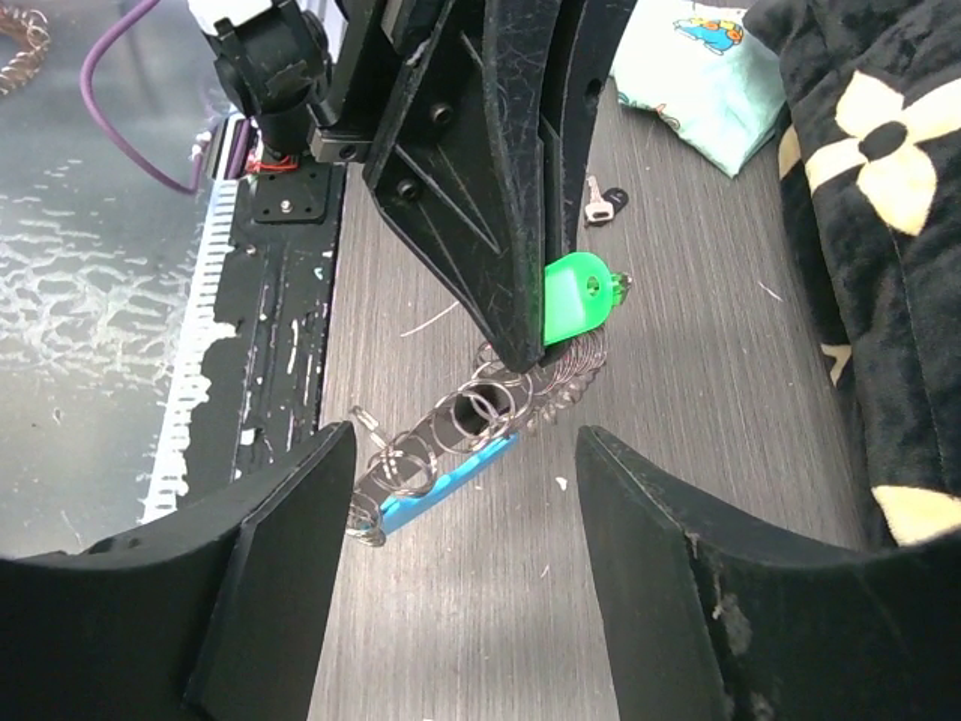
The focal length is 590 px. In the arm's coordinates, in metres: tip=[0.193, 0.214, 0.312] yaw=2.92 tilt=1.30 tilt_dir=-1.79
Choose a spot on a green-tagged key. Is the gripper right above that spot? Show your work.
Green-tagged key: pixel (581, 292)
Where the gripper would land: (477, 566)
Gap right in the picture ≈ 0.033 m
Gap up in the picture ≈ 0.041 m
Picture right, in the arm's axes = (cos(yaw), sin(yaw)) = (cos(2.92), sin(2.92)) = (-0.976, 0.220)
Picture up, in the arm's axes = (-sin(yaw), cos(yaw)) = (-0.220, -0.976)
Move = gap right * picture right + gap up * picture up = 0.033 * (-0.976, 0.220) + 0.041 * (-0.220, -0.976) = (-0.041, -0.033) m
New position = tip + move = (0.193, 0.214) + (-0.041, -0.033) = (0.152, 0.181) m
Length of the move = sqrt((-0.041)^2 + (-0.033)^2) = 0.053 m
Lined up (within 0.02 m)? 0.053 >= 0.02, so no
